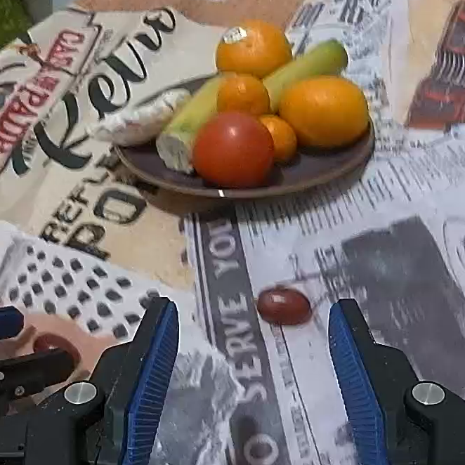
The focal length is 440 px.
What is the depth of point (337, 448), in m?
0.173
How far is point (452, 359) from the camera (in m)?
0.193
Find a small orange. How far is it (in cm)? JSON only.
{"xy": [256, 46], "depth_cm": 35.2}
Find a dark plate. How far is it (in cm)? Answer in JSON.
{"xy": [299, 180], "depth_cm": 27.9}
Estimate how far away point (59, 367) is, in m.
0.186
